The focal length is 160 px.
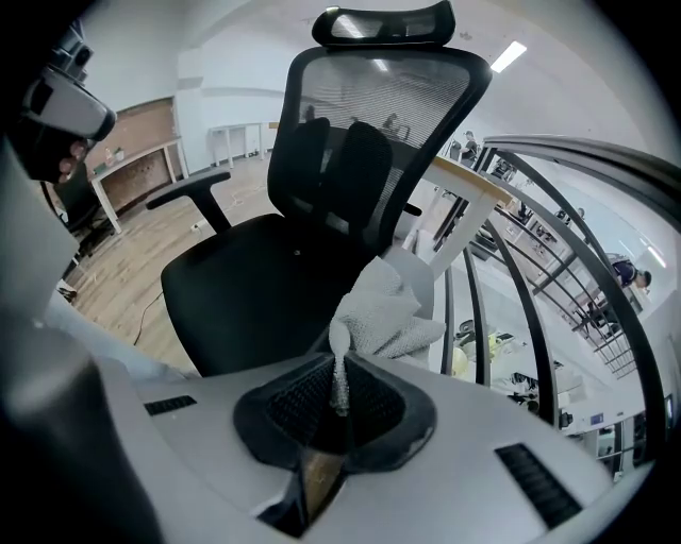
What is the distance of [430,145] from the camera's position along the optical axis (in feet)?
0.731

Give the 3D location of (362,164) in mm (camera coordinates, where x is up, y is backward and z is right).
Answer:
(233, -300, 42)

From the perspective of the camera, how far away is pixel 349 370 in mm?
95

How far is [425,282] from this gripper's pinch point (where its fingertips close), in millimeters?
129

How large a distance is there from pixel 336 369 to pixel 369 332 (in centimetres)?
3.6

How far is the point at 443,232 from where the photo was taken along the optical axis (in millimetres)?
1124

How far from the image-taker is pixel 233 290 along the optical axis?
1.041 ft

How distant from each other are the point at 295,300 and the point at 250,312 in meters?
0.097

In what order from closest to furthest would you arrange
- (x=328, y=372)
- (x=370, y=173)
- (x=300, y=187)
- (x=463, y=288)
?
(x=328, y=372), (x=370, y=173), (x=300, y=187), (x=463, y=288)

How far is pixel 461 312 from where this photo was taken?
40.72 inches

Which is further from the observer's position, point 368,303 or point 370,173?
point 370,173

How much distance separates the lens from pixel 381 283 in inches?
5.35

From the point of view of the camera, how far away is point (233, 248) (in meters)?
0.394

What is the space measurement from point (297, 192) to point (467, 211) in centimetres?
49.9

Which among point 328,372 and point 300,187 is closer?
point 328,372

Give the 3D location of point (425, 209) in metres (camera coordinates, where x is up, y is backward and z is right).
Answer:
(0.731, -1.647, 0.943)

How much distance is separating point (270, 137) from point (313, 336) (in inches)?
175.82

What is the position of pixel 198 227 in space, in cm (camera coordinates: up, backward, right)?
(38.3, -104.8, -120.8)

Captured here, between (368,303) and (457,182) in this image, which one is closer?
(368,303)

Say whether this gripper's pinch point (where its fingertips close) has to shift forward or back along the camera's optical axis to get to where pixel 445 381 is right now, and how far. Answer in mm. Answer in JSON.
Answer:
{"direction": "back", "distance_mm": 47}

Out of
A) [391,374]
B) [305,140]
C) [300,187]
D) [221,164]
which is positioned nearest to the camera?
[391,374]

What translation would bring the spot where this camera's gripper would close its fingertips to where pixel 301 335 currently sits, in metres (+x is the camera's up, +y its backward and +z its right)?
(-0.066, -0.185, -0.072)

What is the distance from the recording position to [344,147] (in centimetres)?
30.2

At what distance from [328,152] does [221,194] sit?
75.39 inches

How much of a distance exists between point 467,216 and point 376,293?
457 mm

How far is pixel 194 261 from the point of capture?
13.10 inches

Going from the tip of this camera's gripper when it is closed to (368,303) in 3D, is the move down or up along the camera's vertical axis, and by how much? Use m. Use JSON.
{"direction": "up", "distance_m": 0.029}
